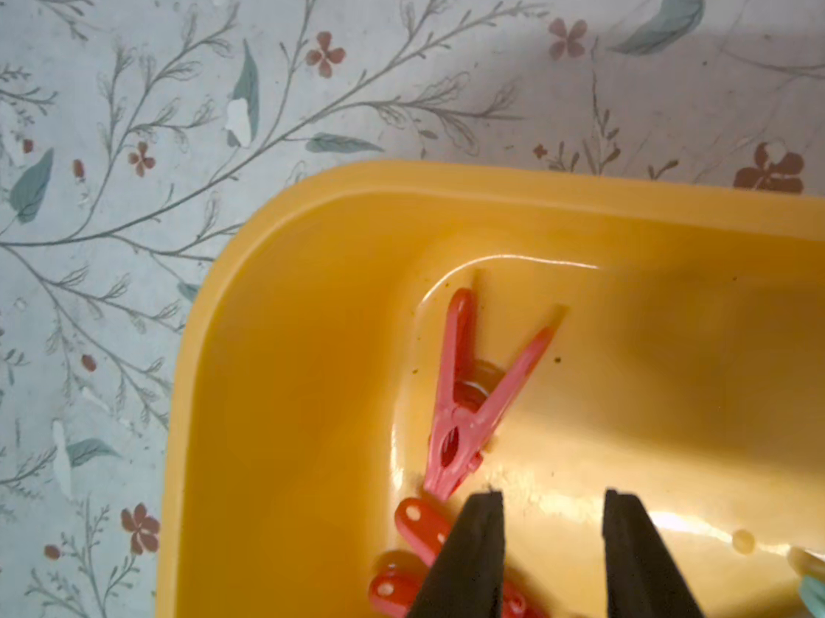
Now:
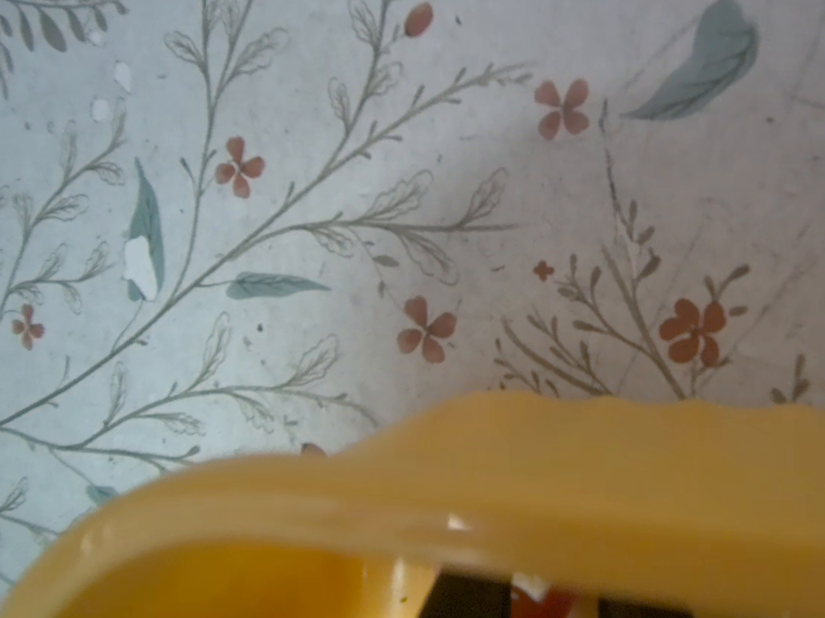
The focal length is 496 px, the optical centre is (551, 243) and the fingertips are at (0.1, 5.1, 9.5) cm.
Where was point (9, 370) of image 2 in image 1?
[122, 191]
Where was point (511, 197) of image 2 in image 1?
[523, 97]
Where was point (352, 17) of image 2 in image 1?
out of view
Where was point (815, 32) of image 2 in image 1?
[741, 7]
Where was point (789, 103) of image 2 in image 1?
[718, 53]
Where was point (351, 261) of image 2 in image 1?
[402, 131]
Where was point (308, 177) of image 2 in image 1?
[377, 68]
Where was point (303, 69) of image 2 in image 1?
out of view
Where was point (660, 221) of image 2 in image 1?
[624, 124]
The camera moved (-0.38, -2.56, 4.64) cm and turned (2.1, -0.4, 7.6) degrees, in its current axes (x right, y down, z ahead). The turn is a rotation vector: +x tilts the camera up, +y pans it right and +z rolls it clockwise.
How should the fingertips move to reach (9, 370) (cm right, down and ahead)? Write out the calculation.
In image 1: (122, 191)
Lens distortion: small
With the camera's turn undone = (122, 191) rotated by (-2.1, 0.4, -7.6) degrees = (127, 266)
Shift in x = 127 - 9 = 118 px
Pixels from centre = 127 - 551 = -424 px
Depth = (focal length · move right - pixels from centre · move ahead) / shift = (496 · (-0.38) - (-424) · 4.64) / 118 = (-188.48 - (-1967.36)) / 118 = 1778.88 / 118 = 15.1 cm
Right of the camera ≈ -16.6 cm
Down from the camera ≈ 3.6 cm
From the fingertips = (right, down, depth) - fingertips = (-16.6, 3.6, 15.1) - (0.1, 5.1, 9.5) = (-16.7, -1.5, 5.6) cm
Between the fingers? no
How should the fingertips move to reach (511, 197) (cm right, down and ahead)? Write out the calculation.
In image 1: (523, 97)
Lens distortion: small, but non-square pixels can throw off triangulation
Depth ≈ 10.8 cm
Right of the camera = (x - centre x) · depth / focal length = (511 - 551) · 10.8 / 496 = -0.9 cm
Down from the camera = (y - centre y) · depth / focal length = (197 - 243) · 10.8 / 496 = -1.0 cm
From the fingertips = (right, down, depth) - fingertips = (-0.9, -1.0, 10.8) - (0.1, 5.1, 9.5) = (-1.0, -6.1, 1.3) cm
Between the fingers? no
